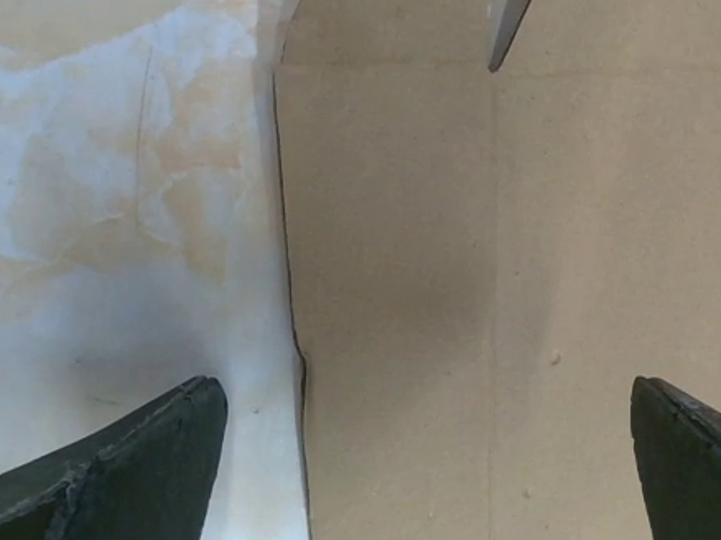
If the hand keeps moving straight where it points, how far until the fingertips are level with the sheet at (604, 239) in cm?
~5.5 cm
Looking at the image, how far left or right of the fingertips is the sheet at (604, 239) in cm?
right 4.8 cm
